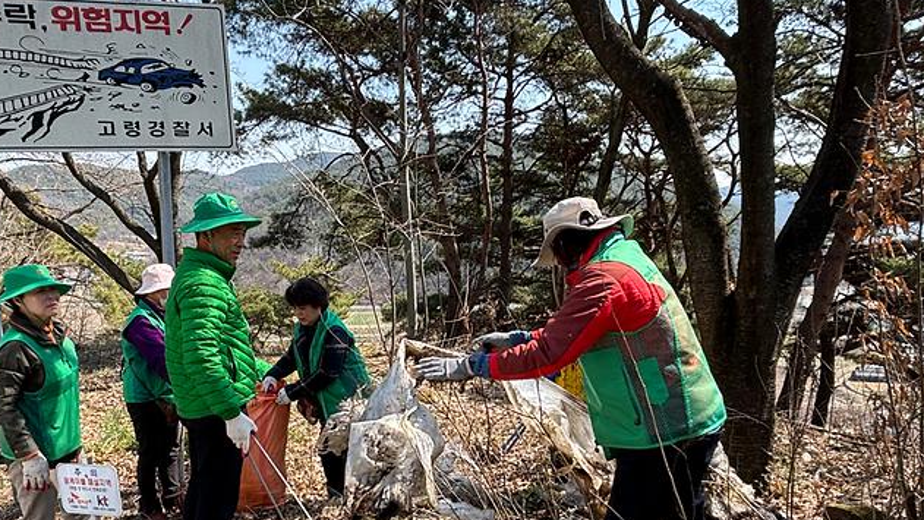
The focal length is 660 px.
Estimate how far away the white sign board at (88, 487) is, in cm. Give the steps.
Edges: (57, 490), (119, 490)
Real span ≈ 24.8 cm
Span in the image = 119 − 57 = 62 px
Depth = focal length × real span / span in the image = 660 × 24.8 / 62 = 264.0 cm
